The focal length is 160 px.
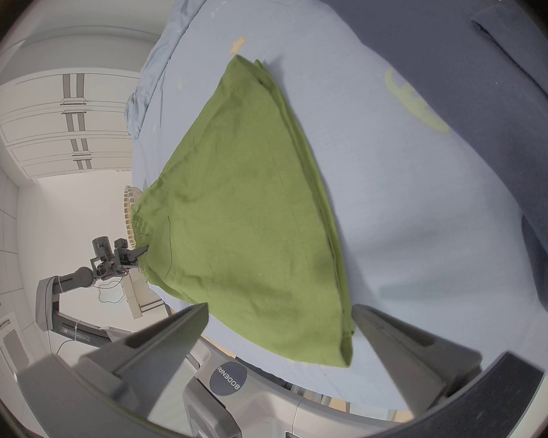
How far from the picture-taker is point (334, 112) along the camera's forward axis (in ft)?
0.32

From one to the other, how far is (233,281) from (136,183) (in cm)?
105.7

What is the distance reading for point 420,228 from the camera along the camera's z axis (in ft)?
0.23

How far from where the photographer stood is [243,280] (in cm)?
16.5

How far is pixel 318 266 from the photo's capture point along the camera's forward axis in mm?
112

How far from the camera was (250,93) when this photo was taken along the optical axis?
0.14 meters

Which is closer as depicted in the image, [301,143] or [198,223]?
[301,143]

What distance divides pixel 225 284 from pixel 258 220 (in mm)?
101

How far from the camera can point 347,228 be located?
0.329 feet

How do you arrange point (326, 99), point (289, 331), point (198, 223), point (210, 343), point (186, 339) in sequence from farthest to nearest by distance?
point (210, 343) → point (198, 223) → point (289, 331) → point (326, 99) → point (186, 339)

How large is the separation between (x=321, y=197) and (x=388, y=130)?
0.06 metres

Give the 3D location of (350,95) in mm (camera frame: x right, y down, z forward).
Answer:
(50, -82, 87)

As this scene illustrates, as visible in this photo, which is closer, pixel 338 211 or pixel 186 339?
pixel 186 339

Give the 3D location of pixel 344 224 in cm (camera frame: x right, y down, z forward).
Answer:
(4.6, 0.4, 10.1)

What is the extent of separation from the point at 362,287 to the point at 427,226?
0.06 meters

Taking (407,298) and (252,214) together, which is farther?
(252,214)

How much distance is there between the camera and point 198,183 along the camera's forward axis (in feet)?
0.66

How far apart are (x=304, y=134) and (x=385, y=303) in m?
0.13

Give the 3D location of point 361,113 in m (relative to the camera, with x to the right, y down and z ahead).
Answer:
(0.054, -0.066, 0.085)

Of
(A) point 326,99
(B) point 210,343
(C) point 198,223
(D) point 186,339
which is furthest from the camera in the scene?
(B) point 210,343

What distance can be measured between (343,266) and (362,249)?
17 mm

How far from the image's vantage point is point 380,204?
0.09 meters

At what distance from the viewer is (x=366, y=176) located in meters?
0.09
